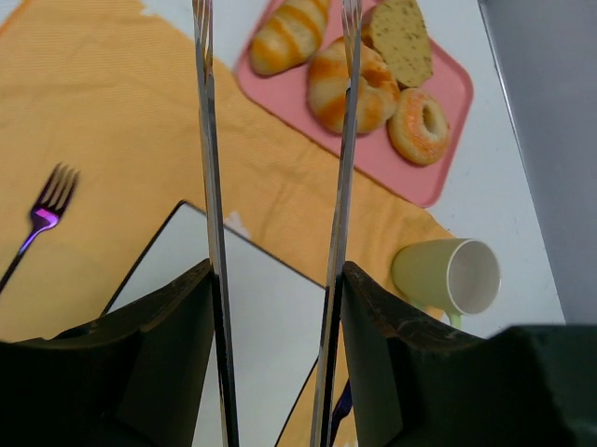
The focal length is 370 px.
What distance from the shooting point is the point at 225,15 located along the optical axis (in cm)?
38.6

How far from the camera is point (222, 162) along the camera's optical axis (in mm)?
377

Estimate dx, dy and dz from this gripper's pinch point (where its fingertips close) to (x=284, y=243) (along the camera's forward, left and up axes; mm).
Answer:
(252, 3, -1)

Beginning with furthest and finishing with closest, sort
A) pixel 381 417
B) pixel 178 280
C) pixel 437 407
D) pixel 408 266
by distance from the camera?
pixel 408 266 > pixel 178 280 > pixel 381 417 > pixel 437 407

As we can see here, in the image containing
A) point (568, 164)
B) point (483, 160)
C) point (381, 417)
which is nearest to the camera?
point (381, 417)

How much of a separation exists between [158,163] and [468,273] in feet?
1.198

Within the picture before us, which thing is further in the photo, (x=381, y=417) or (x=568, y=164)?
(x=568, y=164)

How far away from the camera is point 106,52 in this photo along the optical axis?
33.7 centimetres

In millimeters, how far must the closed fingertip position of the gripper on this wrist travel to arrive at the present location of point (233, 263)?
227

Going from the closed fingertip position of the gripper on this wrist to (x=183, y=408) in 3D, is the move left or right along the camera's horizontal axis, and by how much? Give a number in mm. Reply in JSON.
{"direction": "left", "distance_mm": 24}

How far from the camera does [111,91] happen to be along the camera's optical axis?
33.8cm

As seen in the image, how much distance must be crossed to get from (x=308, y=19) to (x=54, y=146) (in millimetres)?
279

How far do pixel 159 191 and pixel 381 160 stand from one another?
270 mm

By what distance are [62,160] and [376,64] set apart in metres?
0.344

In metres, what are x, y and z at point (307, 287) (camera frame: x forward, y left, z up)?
(0.400, -0.017, -0.066)

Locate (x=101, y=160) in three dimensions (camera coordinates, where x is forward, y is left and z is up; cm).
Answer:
(33.2, 17.4, 6.1)

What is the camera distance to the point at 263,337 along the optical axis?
0.380m

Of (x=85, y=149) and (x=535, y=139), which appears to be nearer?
(x=85, y=149)

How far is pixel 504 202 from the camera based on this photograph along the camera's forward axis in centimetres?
55.7

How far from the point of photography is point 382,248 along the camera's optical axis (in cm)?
45.4

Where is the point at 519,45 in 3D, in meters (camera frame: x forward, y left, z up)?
(0.588, -0.370, 0.296)

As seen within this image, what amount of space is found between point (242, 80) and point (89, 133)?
16.1cm

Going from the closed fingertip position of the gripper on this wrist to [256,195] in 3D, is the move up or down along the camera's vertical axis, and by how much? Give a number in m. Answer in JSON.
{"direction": "up", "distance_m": 0.051}

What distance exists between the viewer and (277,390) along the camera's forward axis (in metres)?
0.384

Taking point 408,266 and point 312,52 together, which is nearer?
point 312,52

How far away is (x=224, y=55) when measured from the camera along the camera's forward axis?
38.4 centimetres

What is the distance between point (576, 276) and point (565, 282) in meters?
0.019
